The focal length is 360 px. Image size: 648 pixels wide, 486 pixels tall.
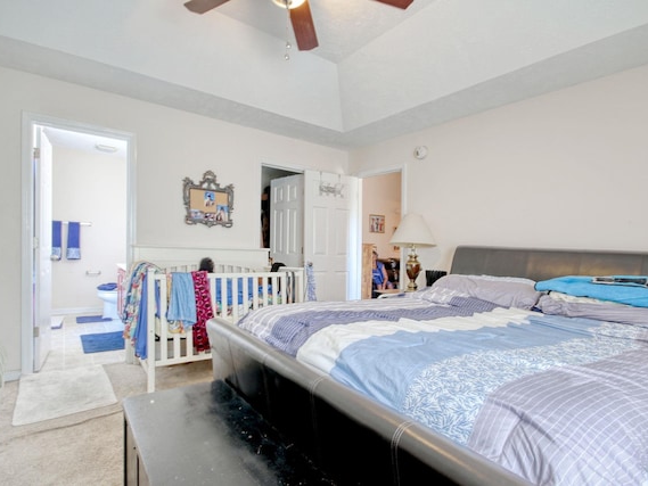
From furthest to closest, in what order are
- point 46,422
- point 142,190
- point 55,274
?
point 55,274, point 142,190, point 46,422

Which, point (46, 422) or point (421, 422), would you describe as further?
point (46, 422)

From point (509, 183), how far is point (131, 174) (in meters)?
3.44

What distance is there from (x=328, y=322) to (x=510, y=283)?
5.06 ft

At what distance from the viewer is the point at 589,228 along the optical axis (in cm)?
266

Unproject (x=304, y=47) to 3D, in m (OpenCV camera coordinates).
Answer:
(-0.14, -1.43, 2.63)

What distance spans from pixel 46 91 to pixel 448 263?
12.8ft

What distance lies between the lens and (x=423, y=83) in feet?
10.2

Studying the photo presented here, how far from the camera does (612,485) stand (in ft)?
2.37

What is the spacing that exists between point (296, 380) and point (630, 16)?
105 inches

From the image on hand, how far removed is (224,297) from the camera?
2924 millimetres

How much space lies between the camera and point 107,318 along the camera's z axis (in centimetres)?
531

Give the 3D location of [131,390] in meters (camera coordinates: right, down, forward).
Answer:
(-1.42, 1.10, 2.71)

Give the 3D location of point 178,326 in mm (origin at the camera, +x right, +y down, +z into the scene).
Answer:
(-1085, 620, 2717)

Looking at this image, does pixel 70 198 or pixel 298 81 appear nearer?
pixel 298 81

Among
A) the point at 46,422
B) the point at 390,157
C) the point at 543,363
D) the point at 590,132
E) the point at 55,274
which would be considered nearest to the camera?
the point at 543,363

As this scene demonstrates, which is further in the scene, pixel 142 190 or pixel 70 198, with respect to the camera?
pixel 70 198

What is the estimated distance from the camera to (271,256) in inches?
201

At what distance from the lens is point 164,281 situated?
2.66 m

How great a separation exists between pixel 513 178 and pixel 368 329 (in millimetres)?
2377

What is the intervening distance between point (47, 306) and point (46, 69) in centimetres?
205

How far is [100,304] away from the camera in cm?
565

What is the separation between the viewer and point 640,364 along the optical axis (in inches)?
46.2
